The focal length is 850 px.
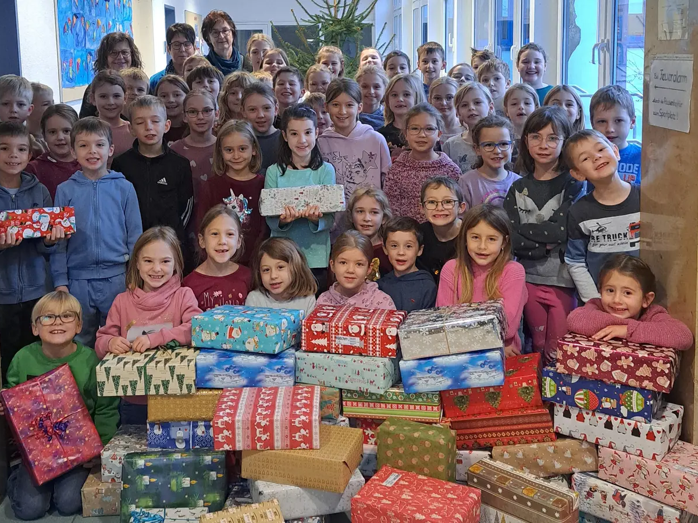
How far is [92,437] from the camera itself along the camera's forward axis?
3.38 meters

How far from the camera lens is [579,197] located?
4.00 m

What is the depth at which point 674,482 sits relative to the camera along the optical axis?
2.92 m

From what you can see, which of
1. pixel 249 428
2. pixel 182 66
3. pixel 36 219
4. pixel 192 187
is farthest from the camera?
pixel 182 66

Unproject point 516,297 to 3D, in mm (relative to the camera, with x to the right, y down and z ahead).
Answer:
(718, 156, 3661)

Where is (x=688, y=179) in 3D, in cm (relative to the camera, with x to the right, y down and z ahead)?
(120, -29, 306)

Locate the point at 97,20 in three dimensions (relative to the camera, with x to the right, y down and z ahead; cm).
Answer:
(-314, -301, 1049)

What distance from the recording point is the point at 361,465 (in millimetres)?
3474

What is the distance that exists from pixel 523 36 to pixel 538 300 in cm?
556

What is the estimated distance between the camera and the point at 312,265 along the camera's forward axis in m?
4.26

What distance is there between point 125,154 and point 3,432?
5.43 feet

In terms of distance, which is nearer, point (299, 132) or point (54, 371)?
point (54, 371)

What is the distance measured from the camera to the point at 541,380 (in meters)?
3.44

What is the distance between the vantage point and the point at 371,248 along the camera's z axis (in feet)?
12.9

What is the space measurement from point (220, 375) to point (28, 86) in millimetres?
2625

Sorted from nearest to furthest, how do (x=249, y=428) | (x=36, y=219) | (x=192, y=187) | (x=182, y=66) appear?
(x=249, y=428)
(x=36, y=219)
(x=192, y=187)
(x=182, y=66)

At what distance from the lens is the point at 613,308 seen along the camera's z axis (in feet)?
10.9

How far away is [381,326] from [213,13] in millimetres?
4509

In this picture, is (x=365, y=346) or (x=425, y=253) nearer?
(x=365, y=346)

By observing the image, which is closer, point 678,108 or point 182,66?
point 678,108

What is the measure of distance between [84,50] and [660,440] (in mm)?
8482

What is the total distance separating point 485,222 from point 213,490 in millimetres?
1599

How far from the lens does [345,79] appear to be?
496cm
